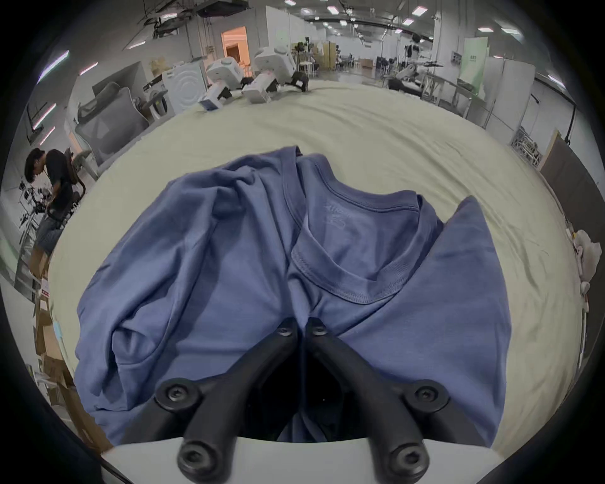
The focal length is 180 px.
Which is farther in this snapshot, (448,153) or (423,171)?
(448,153)

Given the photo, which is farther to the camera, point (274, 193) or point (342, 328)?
point (274, 193)

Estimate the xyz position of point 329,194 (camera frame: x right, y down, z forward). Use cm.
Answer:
(2.8, -5.0, 18.0)

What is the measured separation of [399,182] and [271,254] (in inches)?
5.92

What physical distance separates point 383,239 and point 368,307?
6.6 cm

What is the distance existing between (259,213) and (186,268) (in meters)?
0.090

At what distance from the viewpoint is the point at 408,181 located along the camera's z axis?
167 millimetres

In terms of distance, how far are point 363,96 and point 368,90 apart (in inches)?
5.40

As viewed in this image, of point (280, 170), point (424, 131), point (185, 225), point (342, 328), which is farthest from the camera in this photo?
point (424, 131)

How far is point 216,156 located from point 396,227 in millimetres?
245

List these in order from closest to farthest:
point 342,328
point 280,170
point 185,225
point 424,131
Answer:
point 342,328 → point 185,225 → point 280,170 → point 424,131

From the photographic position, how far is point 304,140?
0.219 metres

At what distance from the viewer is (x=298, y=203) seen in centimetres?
17.5

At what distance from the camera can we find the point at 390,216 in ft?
0.548

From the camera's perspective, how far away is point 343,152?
0.197 metres

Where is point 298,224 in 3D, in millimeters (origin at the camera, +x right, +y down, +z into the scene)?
(-5, -17, 168)

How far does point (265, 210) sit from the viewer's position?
0.565ft

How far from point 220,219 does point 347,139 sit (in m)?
0.195

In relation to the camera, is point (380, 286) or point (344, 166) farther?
point (344, 166)

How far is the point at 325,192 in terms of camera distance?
0.181m

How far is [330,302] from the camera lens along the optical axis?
14.0 cm

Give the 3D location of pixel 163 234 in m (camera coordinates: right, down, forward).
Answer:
(-0.148, -0.008, 0.152)

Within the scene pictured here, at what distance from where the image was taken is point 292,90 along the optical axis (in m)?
0.439
